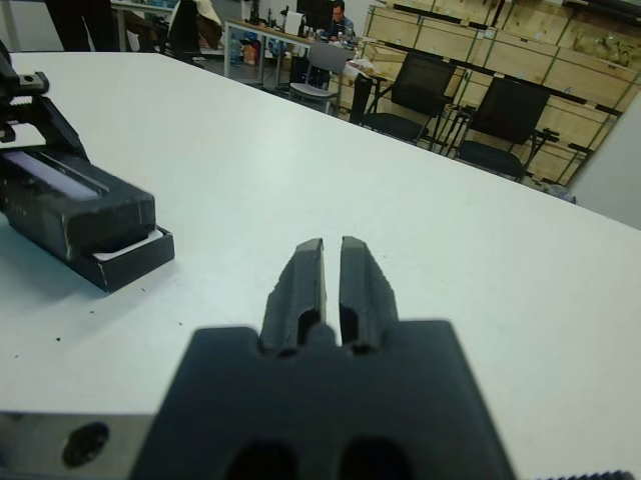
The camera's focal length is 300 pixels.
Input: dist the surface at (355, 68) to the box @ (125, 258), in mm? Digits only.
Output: 2635
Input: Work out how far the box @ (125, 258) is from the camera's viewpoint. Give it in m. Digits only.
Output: 0.177
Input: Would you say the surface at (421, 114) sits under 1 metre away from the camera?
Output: no
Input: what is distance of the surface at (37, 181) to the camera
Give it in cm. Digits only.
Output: 17.1
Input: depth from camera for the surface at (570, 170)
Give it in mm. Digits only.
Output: 2142
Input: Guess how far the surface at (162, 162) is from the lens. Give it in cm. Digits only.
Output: 32.4
